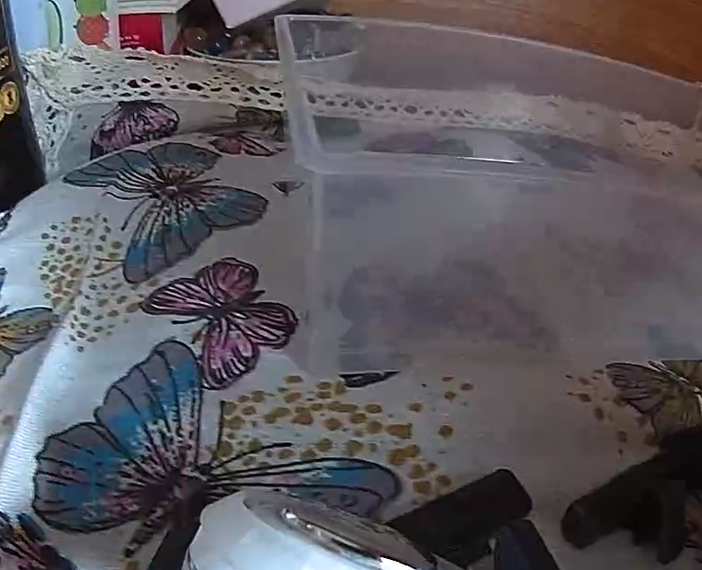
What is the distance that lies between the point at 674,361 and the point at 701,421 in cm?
3.0

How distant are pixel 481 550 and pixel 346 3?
1.173ft

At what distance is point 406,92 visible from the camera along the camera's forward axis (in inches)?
12.57

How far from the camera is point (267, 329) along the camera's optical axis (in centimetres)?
18.0

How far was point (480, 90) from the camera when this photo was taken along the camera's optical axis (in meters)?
0.324

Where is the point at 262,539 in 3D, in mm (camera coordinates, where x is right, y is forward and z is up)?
(-14, 83, -40)

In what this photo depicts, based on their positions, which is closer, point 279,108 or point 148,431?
point 148,431

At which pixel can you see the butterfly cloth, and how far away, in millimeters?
(134, 385), 156 millimeters

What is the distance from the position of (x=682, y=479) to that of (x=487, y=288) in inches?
3.19

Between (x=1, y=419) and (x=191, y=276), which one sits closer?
(x=1, y=419)

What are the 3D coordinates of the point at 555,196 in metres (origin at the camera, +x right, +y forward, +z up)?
(0.051, 0.135, 0.024)

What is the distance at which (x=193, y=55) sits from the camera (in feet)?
0.964

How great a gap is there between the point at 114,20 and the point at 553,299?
0.245 meters

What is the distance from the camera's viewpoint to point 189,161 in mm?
253

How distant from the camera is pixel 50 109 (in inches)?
10.32

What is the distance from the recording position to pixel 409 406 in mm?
160

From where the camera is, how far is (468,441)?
152mm

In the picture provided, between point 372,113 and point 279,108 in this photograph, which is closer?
point 279,108

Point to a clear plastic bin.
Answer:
[538,238]
